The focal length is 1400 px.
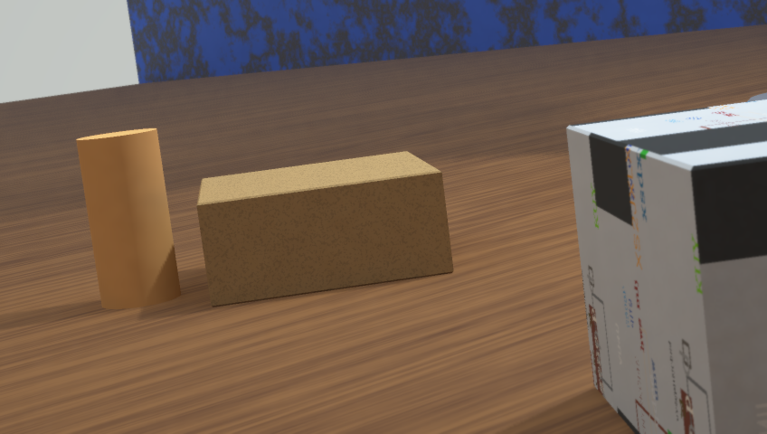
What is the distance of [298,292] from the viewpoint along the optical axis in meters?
0.614

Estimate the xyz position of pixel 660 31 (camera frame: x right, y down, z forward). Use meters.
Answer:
(0.710, -0.476, 3.593)

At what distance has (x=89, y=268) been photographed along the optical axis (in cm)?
77.1

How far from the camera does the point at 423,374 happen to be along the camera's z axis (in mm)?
450

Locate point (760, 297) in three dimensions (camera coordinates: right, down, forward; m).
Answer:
(0.075, 0.016, 0.278)

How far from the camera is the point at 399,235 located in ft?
2.021

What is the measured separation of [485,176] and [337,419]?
22.53 inches

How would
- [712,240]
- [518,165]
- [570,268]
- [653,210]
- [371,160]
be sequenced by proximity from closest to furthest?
[712,240] → [653,210] → [570,268] → [371,160] → [518,165]

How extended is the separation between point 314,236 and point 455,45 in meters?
3.622

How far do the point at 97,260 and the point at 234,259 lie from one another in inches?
2.87

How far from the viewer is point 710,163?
0.275 metres

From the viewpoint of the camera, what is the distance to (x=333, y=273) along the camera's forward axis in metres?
0.615

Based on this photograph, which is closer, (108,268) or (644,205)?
(644,205)

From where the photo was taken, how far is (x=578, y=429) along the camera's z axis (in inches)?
14.64

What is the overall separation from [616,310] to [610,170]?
0.039 metres

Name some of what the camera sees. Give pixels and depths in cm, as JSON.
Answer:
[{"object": "cylinder", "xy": [128, 218], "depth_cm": 62.9}]

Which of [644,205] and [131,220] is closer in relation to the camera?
[644,205]

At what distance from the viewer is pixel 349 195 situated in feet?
2.006
